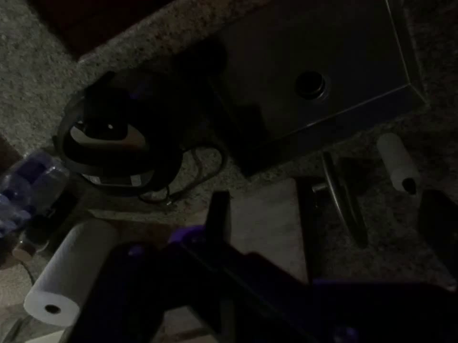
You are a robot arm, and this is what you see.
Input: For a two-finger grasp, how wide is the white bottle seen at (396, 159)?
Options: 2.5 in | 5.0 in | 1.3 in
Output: 2.5 in
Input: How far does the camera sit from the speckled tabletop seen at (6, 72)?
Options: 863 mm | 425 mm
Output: 863 mm
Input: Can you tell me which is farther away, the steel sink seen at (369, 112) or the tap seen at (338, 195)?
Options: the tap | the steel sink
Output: the steel sink
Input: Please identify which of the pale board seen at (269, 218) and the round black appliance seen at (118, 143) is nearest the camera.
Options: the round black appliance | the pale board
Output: the round black appliance
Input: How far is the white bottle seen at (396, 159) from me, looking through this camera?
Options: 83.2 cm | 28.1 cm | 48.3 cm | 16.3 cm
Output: 83.2 cm
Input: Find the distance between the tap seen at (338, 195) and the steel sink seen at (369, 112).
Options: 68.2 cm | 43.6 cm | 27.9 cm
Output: 43.6 cm
